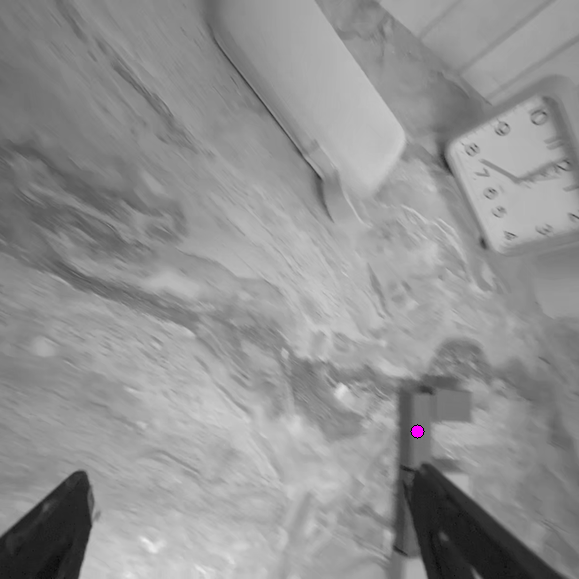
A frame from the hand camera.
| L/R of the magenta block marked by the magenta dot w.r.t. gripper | right |
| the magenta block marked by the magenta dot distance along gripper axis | 14.1 cm |
